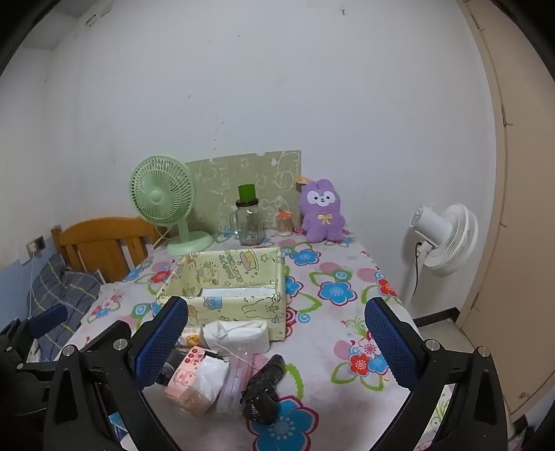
For the point at (269, 100) and the point at (206, 309), how much farther from the camera is the first?
=> roughly 348 mm
Give the depth of the point at (126, 270) relative to the camera.
=> roughly 874 mm
Who is nearer to the camera, the point at (312, 386) or the point at (108, 149)?
=> the point at (312, 386)
